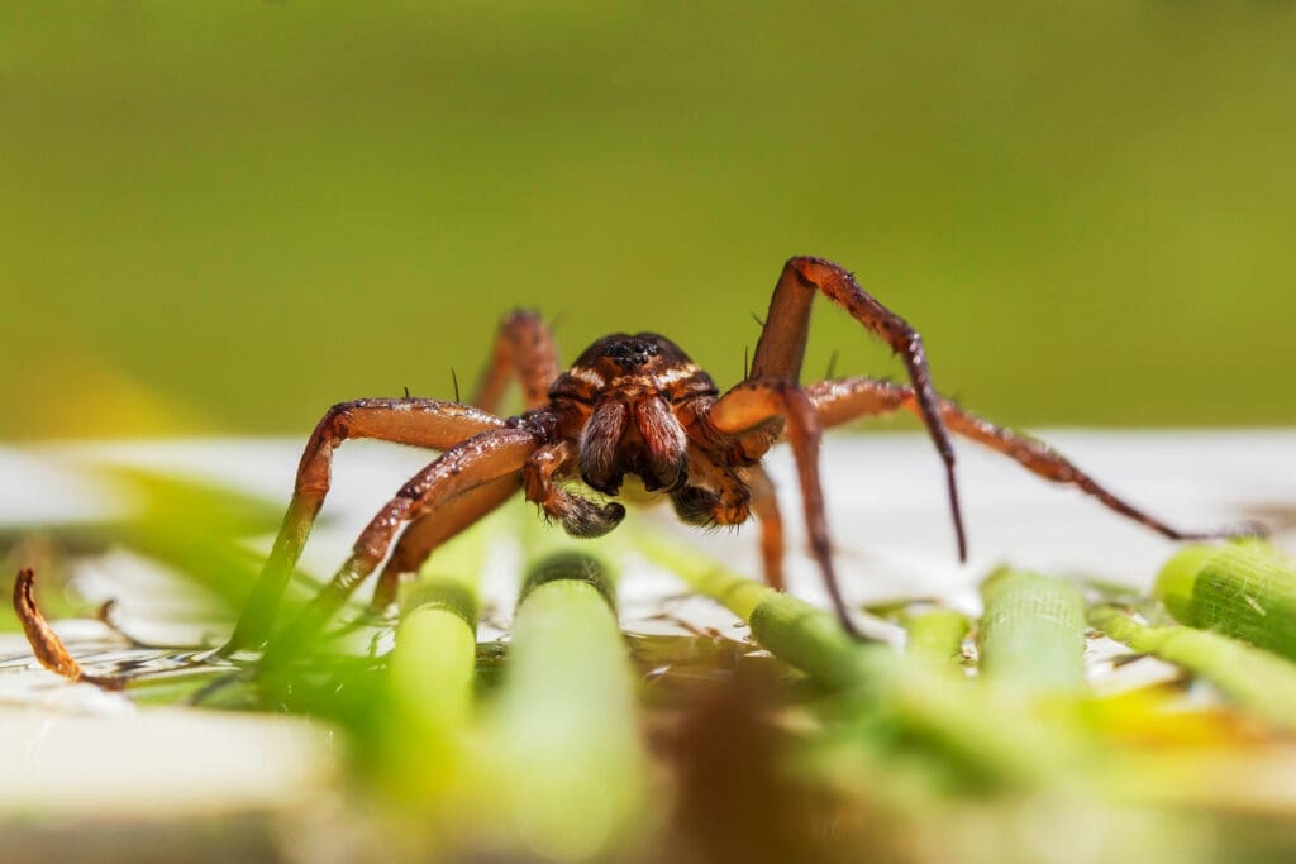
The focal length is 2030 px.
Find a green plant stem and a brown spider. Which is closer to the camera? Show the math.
Green plant stem: at (885, 682), depth ~ 7.3 cm
Brown spider: at (629, 435), depth ~ 9.3 cm
Compare the depths: 7.3 < 9.3
Closer to the camera: green plant stem
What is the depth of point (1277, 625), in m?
0.08
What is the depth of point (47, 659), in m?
0.08
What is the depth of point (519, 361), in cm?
11.5
